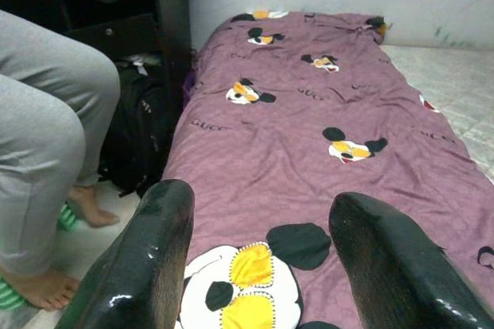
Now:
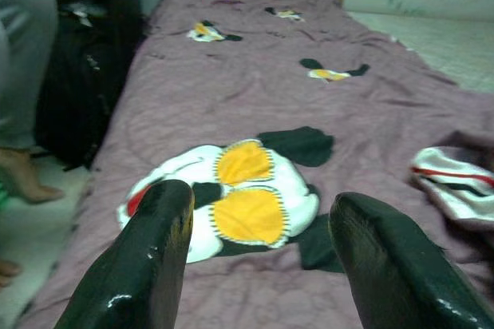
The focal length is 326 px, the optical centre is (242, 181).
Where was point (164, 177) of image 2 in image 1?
[191, 277]
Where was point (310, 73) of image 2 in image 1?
[329, 149]
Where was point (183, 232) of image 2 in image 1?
on the gripper
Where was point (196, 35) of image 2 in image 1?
[234, 94]
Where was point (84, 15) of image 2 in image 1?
[141, 64]
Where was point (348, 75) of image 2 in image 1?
[366, 149]
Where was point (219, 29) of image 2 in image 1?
[256, 87]
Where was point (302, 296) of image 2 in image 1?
out of view
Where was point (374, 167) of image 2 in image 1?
hidden
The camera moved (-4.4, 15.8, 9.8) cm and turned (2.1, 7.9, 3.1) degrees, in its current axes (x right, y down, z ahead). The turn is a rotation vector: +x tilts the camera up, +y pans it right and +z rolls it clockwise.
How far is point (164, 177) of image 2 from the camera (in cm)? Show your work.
Same point in image 1: (191, 277)
Lens distortion: small
Corrected for the turn = (191, 277) rotated by (-2.1, -7.9, -3.1) degrees = (149, 297)
Parallax in y = 297 - 177 = 120 px
Pixels from centre = 297 - 181 = 116 px
Depth = (focal length * move down - pixels from centre * move ahead) / parallax = (326 * 15.8 - 116 * 9.8) / 120 = (5150.8 - 1136.8) / 120 = 4014 / 120 = 33.5 cm
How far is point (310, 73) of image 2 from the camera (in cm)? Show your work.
Same point in image 1: (329, 149)
Lens distortion: small
Corrected for the turn = (329, 149) rotated by (-2.1, -7.9, -3.1) degrees = (281, 158)
Parallax in y = 158 - 73 = 85 px
Pixels from centre = 158 - 181 = -23 px
Depth = (focal length * move down - pixels from centre * move ahead) / parallax = (326 * 15.8 - (-23) * 9.8) / 85 = (5150.8 - (-225.4)) / 85 = 5376.2 / 85 = 63.2 cm
